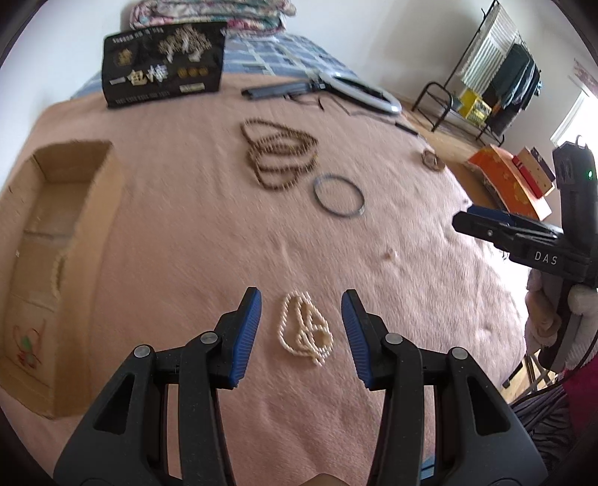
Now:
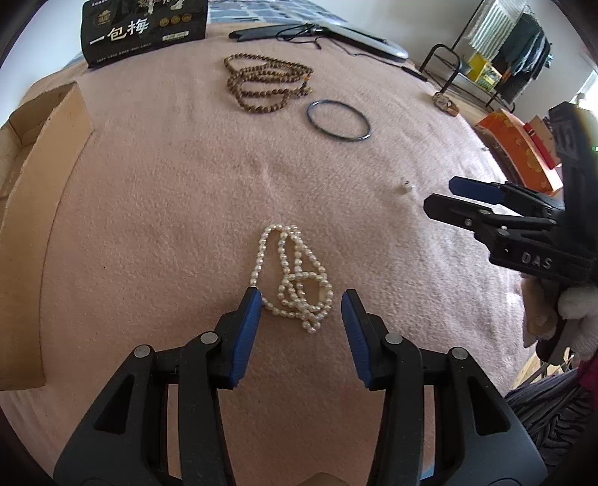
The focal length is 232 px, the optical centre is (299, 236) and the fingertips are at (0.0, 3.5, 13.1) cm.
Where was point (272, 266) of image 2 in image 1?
[291, 321]
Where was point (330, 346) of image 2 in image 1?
[331, 375]
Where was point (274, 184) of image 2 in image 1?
[291, 260]
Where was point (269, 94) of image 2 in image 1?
[282, 170]
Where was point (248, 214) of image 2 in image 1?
[273, 284]
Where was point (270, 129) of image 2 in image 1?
[285, 208]
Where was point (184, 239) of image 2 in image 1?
[226, 301]
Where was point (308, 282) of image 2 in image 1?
[317, 332]
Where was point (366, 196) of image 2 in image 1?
[358, 264]
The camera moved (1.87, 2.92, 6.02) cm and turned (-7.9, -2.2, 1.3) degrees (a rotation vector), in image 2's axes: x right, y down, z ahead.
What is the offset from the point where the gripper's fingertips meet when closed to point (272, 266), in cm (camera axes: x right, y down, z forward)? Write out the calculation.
Match in image 1: (291, 321)
Lens distortion: small
Without the rotation = (291, 321) rotated by (7.9, 2.2, -1.3) degrees = (302, 286)
Disparity in x = 302 - 272 = 30 px
Pixels from centre = 302 - 299 = 3 px
Depth = (focal length · move right - pixels from centre · move ahead) / disparity = (232 · 1.87 - 3 · 6.02) / 30 = (433.84 - 18.06) / 30 = 415.78 / 30 = 13.9 cm
Right of the camera = (x - centre x) · depth / focal length = (272 - 299) · 13.9 / 232 = -1.6 cm
Down from the camera = (y - centre y) · depth / focal length = (266 - 236) · 13.9 / 232 = 1.8 cm
Offset = (right, down, depth) - fingertips = (-1.6, 1.8, 13.9) - (0.0, 3.5, 13.1) = (-1.6, -1.7, 0.8) cm
Between the fingers? maybe
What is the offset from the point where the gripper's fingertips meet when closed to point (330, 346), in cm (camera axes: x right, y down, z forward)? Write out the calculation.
Match in image 1: (331, 375)
Lens distortion: too large to triangulate
Depth by eye ≈ 12.6 cm
Right of the camera ≈ 1.9 cm
Down from the camera ≈ 6.6 cm
Offset = (right, down, depth) - fingertips = (1.9, 6.6, 12.6) - (0.0, 3.5, 13.1) = (1.9, 3.1, -0.5) cm
Between the fingers? no
